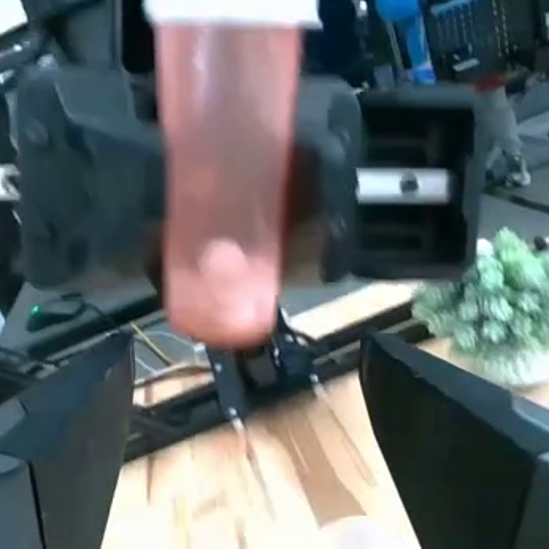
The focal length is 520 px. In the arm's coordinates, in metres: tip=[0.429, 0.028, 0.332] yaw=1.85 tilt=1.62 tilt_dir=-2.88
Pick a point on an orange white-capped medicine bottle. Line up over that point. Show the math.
Orange white-capped medicine bottle: pixel (229, 23)
Going straight down, the gripper lands at: (255, 349)
Offset right in the image ≈ 0.015 m, after correcting for the viewing angle (in raw pixels, the point is left of the landing spot)
Offset up in the image ≈ -0.007 m, after correcting for the viewing angle (in raw pixels, the point is above the landing spot)
Image right, in the arm's axes = (cos(yaw), sin(yaw)) = (cos(1.85), sin(1.85)) = (-0.276, 0.961)
Image up, in the arm's axes = (-sin(yaw), cos(yaw)) = (-0.961, -0.276)
Move = offset right × image right + offset up × image up = 0.015 × (-0.276, 0.961) + (-0.007) × (-0.961, -0.276) = (0.003, 0.016) m
Goal = tip + move = (0.429, 0.028) + (0.003, 0.016) = (0.432, 0.044) m
Distance to move = √(0.003² + 0.016²) = 0.016 m
Lined up before the move (within 0.02 m)? 0.016 < 0.02, so yes
